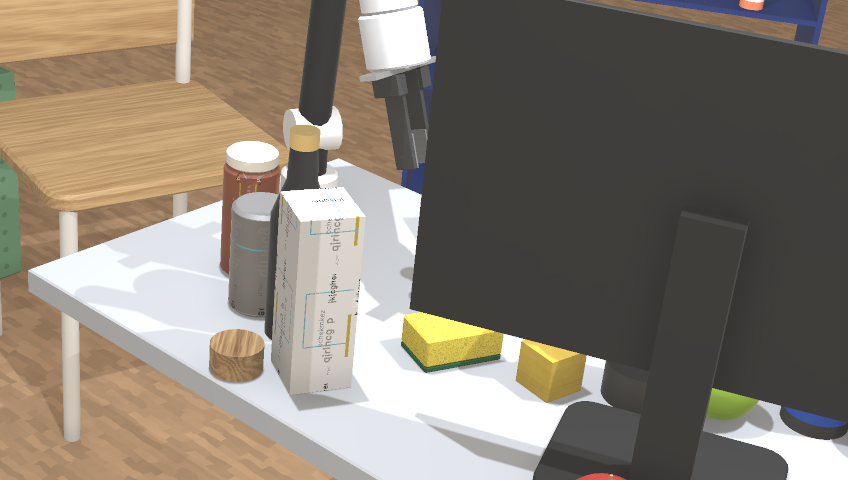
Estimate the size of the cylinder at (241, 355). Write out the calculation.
Physical size ≈ 5.3 cm
Endpoints: (209, 355), (263, 355)
Size in the image = 263 − 209 = 54 px
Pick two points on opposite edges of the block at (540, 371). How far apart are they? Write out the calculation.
Physical size ≈ 6.6 cm
Endpoints: (518, 366), (581, 382)
Size in the image = √((581 − 518)² + (382 − 366)²) = 65 px
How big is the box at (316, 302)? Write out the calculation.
Physical size ≈ 20.3 cm
Endpoints: (312, 391), (323, 188)
Size in the image = √((323 − 312)² + (391 − 188)²) = 203 px
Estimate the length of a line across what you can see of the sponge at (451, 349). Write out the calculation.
Physical size ≈ 9.9 cm
Endpoints: (402, 337), (493, 360)
Size in the image = √((493 − 402)² + (360 − 337)²) = 94 px
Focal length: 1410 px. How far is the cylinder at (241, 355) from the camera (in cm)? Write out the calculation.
Depth = focal length × physical size ÷ size in the image = 1410 × 5.3 ÷ 54 = 138.4 cm
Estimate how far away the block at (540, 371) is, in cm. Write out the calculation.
Depth = focal length × physical size ÷ size in the image = 1410 × 6.6 ÷ 65 = 143.2 cm
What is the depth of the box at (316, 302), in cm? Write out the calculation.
Depth = focal length × physical size ÷ size in the image = 1410 × 20.3 ÷ 203 = 141.0 cm
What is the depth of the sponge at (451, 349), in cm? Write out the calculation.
Depth = focal length × physical size ÷ size in the image = 1410 × 9.9 ÷ 94 = 148.5 cm
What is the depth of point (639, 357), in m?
1.273
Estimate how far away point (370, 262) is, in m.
1.654
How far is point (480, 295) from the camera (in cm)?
130.4
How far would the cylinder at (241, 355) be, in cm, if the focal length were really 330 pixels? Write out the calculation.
Depth = focal length × physical size ÷ size in the image = 330 × 5.3 ÷ 54 = 32.4 cm
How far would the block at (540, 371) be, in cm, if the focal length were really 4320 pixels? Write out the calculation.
Depth = focal length × physical size ÷ size in the image = 4320 × 6.6 ÷ 65 = 438.6 cm
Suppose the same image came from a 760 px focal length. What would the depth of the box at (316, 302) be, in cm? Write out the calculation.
Depth = focal length × physical size ÷ size in the image = 760 × 20.3 ÷ 203 = 76.0 cm
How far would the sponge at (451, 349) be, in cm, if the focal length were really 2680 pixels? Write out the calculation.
Depth = focal length × physical size ÷ size in the image = 2680 × 9.9 ÷ 94 = 282.3 cm
